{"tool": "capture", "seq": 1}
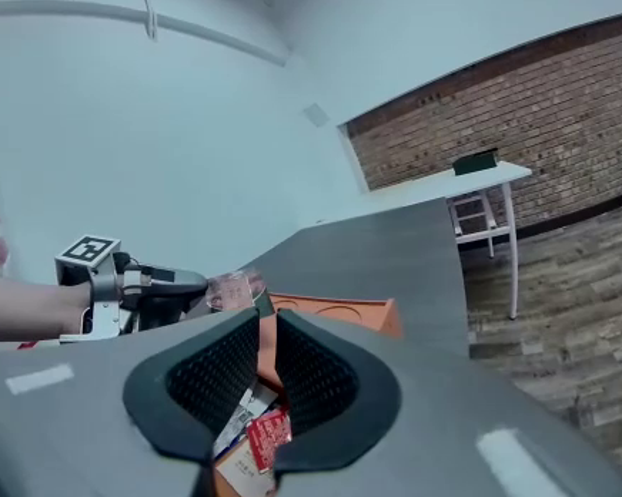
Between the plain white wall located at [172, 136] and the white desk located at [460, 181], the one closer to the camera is the plain white wall.
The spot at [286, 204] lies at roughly 1201 mm from the camera.
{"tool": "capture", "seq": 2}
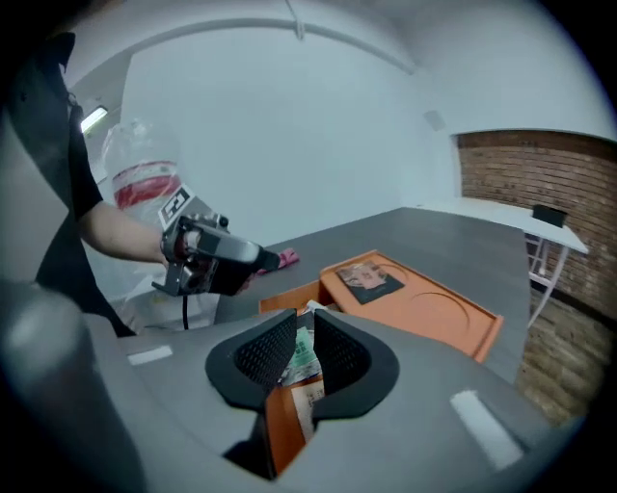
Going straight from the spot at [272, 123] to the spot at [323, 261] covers 634 mm.
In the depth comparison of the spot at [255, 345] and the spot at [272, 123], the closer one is the spot at [255, 345].
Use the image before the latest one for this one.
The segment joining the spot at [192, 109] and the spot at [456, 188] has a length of 1258 mm.
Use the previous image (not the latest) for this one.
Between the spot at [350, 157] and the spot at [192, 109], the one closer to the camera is the spot at [192, 109].
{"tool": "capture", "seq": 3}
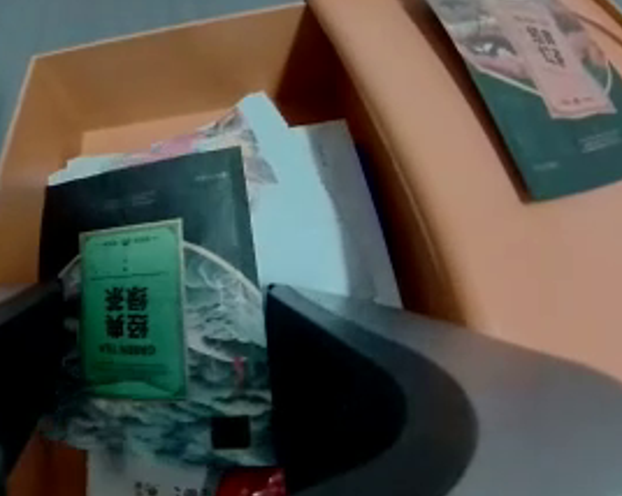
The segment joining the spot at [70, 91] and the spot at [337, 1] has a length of 125 mm.
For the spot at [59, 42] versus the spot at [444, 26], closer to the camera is the spot at [444, 26].
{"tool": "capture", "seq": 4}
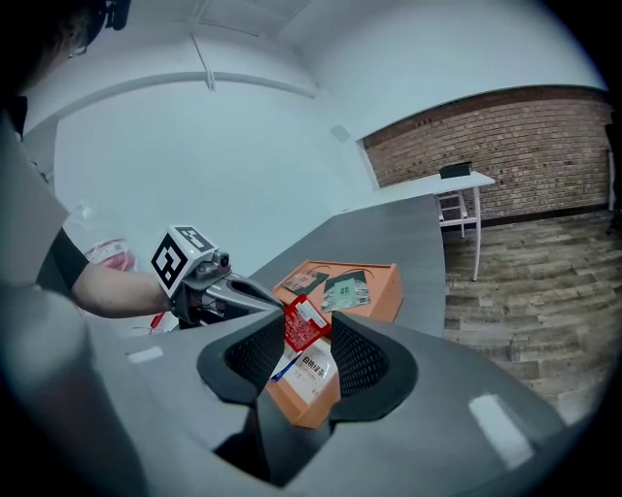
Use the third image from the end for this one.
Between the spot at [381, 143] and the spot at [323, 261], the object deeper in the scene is the spot at [381, 143].
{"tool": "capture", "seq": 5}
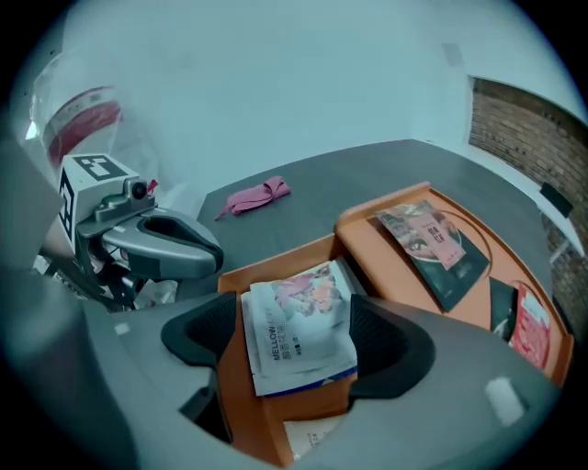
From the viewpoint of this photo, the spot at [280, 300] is 120 mm away.
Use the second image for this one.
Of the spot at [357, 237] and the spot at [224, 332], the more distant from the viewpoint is the spot at [357, 237].
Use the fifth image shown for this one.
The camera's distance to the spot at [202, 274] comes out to 108 mm.
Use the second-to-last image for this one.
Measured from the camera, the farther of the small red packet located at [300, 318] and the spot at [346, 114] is the spot at [346, 114].
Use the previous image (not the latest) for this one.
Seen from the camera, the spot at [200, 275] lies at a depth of 152 mm.
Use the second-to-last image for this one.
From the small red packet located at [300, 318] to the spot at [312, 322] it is 15 mm.
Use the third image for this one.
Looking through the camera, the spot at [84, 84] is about 124 mm away.
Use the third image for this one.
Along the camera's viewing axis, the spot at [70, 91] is 124 mm out.
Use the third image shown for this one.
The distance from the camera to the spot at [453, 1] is 103 mm.
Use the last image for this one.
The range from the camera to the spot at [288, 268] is 136 mm.
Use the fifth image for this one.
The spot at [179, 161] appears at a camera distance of 380 mm.
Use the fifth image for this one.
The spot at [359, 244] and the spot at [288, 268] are 72 mm apart.
